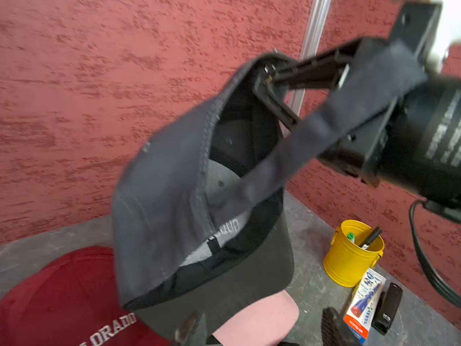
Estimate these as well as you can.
If someone pokes the right side of the grey cap located at (160, 208) from the camera's perspective, does it slide closer or farther with respect to the strap located at (328, 124)? Format: JSON
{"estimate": "farther"}
Suppose two copies of the strap located at (328, 124) slid sideways at the same speed in opposite directions. Which way, right or left, is the one that exits the photo first going? Format: JSON
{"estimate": "right"}
In pixel coordinates where y counts downward from the top row, which of the red cap located at (59, 323) or the strap located at (328, 124) has the larger y value? Format: JSON
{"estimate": "the red cap"}
To swap the grey cap located at (160, 208) and the red cap located at (59, 323), which way should someone at the camera slide the red cap located at (59, 323), left or right? Format: JSON
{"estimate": "right"}
Suppose the photo fades out column by column, beginning on the right. Is the yellow bucket located at (349, 260) gone before the middle of the picture? Format: JSON
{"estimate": "yes"}
